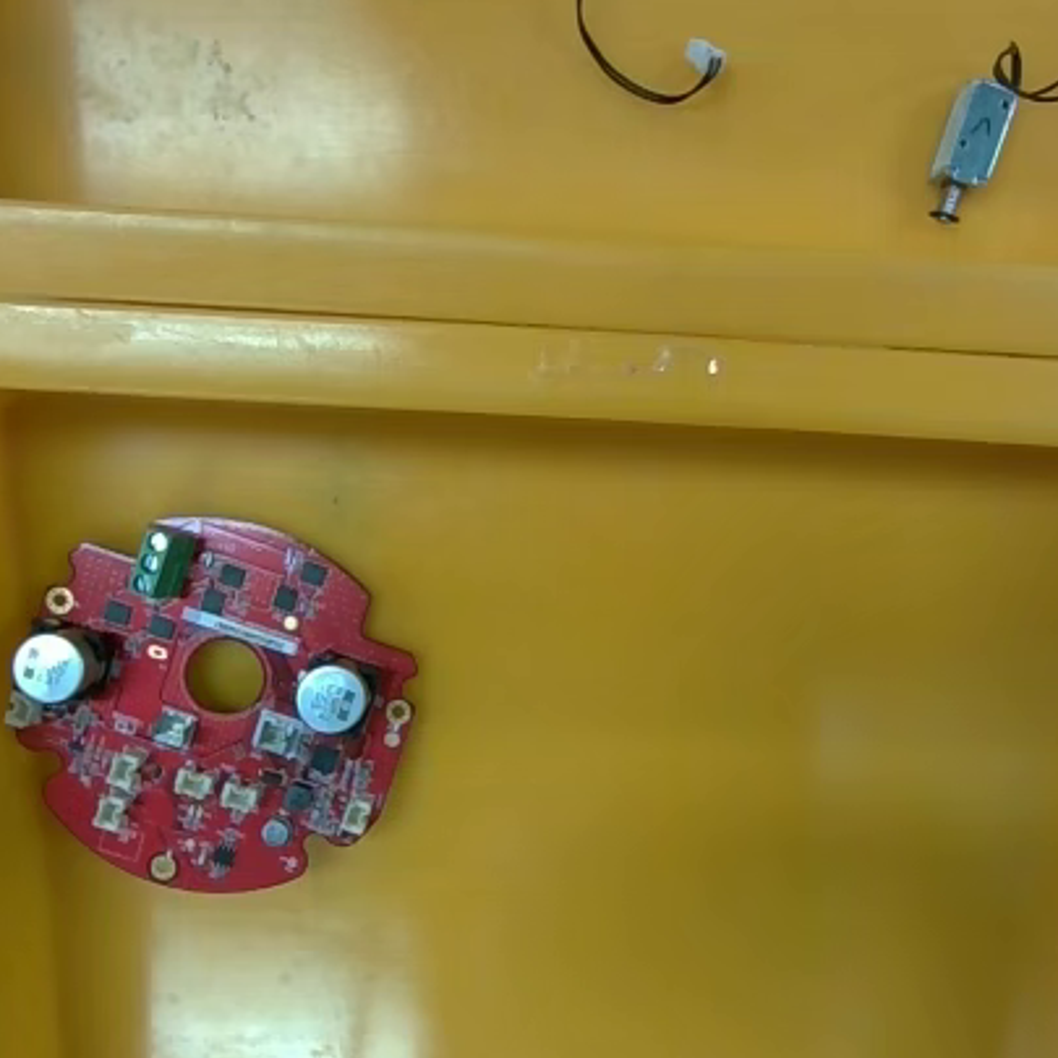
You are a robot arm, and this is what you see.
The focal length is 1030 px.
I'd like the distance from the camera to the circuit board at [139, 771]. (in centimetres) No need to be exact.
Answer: 25 cm
